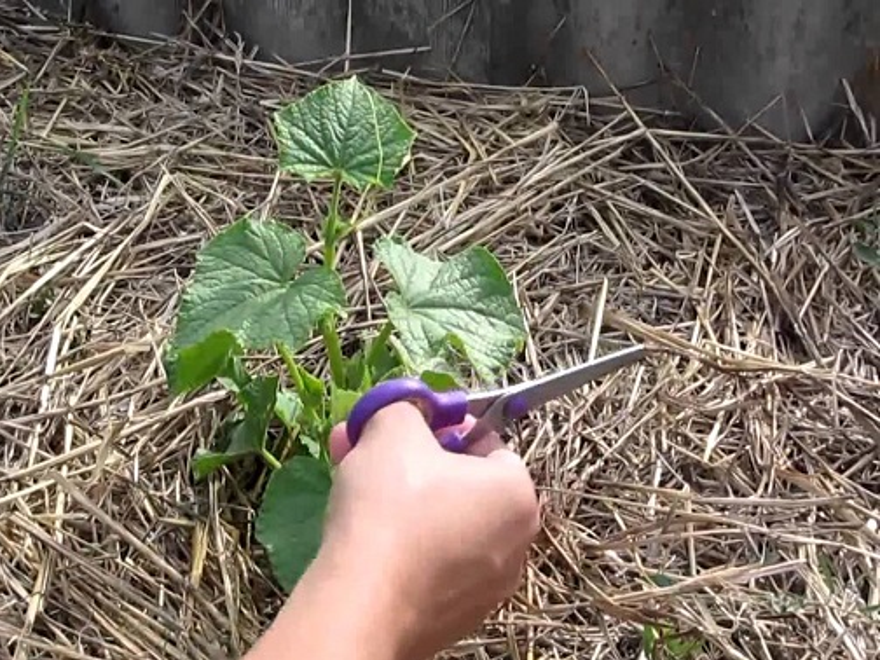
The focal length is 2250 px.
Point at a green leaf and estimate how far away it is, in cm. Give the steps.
Position in the image: (257, 288)
Edge pixels: (182, 299), (339, 278)
Size in pixels = √((339 - 182)² + (299 - 278)²) = 158 px
True size ≈ 8.7 cm
Depth = focal length × true size / size in pixels = 2250 × 8.7 / 158 = 123.9 cm
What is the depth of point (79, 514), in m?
1.319
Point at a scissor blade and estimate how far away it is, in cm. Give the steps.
Position in the image: (566, 381)
Edge pixels: (498, 416), (645, 350)
Size in pixels = √((645 - 498)² + (416 - 350)²) = 161 px
True size ≈ 8.6 cm
Depth = focal length × true size / size in pixels = 2250 × 8.6 / 161 = 120.2 cm
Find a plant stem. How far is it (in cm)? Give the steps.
Position in the image: (332, 226)
Edge pixels: (327, 268), (337, 177)
Size in pixels = √((337 - 327)² + (268 - 177)²) = 92 px
True size ≈ 5.1 cm
Depth = focal length × true size / size in pixels = 2250 × 5.1 / 92 = 124.7 cm
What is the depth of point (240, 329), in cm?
122.1
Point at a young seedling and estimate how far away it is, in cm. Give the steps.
Position in the image: (315, 304)
Edge pixels: (276, 577), (388, 102)
Size in pixels = √((388 - 276)² + (577 - 102)²) = 488 px
True size ≈ 27.3 cm
Depth = focal length × true size / size in pixels = 2250 × 27.3 / 488 = 125.9 cm
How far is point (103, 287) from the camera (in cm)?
147.5
